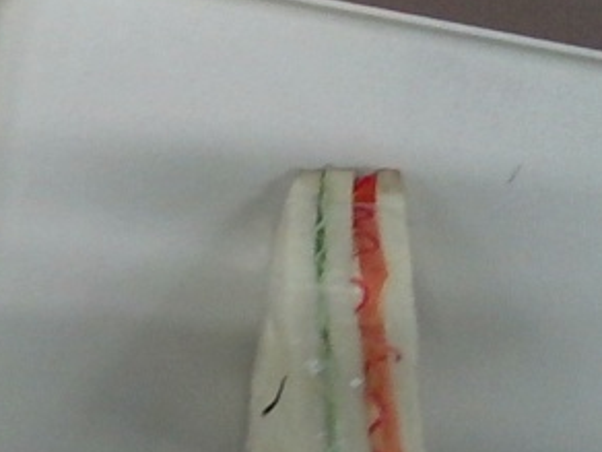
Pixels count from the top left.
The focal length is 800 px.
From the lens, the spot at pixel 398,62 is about 35.4 centimeters away.
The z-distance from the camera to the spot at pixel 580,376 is 40.3 centimeters.
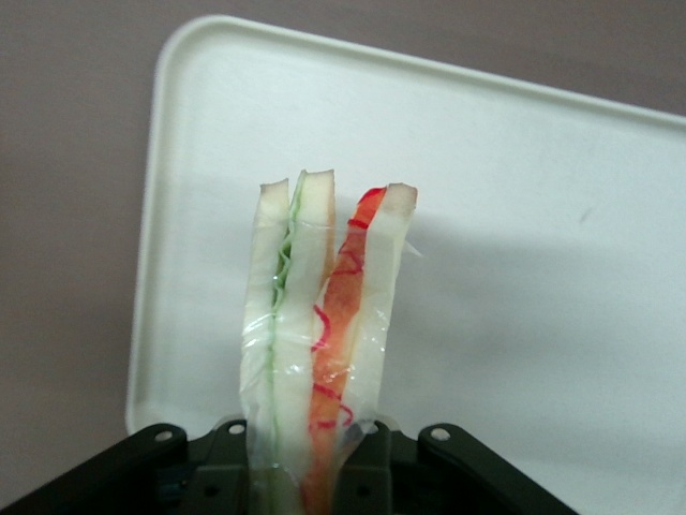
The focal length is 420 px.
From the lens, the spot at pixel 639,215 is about 23.5 centimeters away.
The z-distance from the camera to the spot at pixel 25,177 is 23.8 centimeters.
